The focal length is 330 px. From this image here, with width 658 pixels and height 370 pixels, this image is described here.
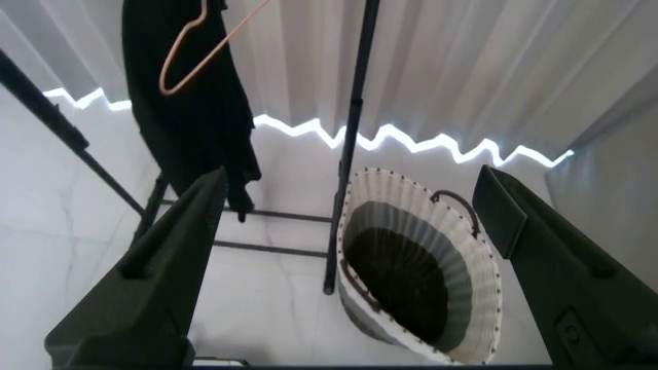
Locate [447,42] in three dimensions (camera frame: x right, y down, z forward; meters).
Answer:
(0.426, -0.492, 1.136)

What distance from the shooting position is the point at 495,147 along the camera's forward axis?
4.897 feet

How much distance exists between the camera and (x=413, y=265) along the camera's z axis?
3.780 ft

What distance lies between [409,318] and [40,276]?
125.9 cm

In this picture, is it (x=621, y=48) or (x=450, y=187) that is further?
(x=450, y=187)

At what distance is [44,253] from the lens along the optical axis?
1154mm

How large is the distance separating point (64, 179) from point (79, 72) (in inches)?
19.67

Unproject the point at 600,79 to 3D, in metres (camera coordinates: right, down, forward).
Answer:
(0.952, -0.361, 1.118)

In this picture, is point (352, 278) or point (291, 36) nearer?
point (352, 278)

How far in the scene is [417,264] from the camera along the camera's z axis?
3.748 ft

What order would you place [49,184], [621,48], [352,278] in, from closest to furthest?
1. [352,278]
2. [621,48]
3. [49,184]

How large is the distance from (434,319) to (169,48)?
3.322 ft

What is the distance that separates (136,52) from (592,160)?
60.48 inches

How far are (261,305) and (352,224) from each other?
1.437 ft

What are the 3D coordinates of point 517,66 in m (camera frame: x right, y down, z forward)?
(0.675, -0.413, 1.141)

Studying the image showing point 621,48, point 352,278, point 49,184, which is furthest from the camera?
point 49,184

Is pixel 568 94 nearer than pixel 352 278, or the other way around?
pixel 352 278

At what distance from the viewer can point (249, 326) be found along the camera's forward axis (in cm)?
110.2

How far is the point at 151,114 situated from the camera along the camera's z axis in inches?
20.10

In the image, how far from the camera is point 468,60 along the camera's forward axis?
46.22 inches

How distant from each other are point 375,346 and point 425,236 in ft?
1.34

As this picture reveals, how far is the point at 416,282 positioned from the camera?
1.14 meters

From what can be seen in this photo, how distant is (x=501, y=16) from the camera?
3.359ft
